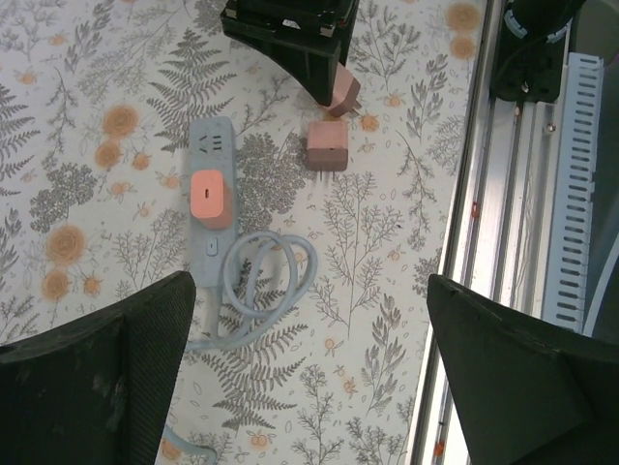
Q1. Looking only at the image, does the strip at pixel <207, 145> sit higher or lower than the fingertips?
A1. Higher.

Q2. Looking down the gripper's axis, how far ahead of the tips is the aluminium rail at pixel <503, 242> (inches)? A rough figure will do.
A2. About 6 in.

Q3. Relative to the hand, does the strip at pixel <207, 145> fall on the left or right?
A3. Left.

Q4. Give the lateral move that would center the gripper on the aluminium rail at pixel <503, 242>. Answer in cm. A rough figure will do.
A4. Right: 19 cm.

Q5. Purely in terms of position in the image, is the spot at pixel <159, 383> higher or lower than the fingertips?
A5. Lower.

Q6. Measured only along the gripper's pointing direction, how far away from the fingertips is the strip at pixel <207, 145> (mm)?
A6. About 231 mm.

